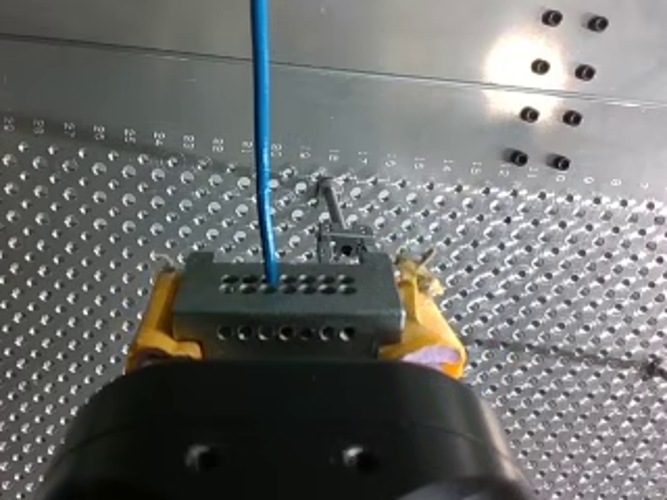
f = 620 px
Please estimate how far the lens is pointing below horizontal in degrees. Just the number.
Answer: 68
